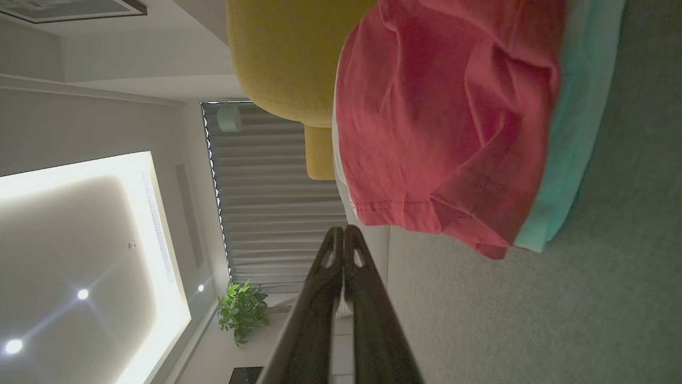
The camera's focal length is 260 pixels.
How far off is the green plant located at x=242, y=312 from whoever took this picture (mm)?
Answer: The depth is 3520 mm.
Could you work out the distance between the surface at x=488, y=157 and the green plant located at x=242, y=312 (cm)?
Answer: The distance is about 392.8 cm.
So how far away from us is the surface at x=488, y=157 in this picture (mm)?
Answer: I'd say 109 mm.
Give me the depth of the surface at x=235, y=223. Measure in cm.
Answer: It's roughly 399.4 cm from the lens.
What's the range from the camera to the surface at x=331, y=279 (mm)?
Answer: Looks like 76 mm.
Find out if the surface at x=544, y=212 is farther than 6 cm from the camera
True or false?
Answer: True.
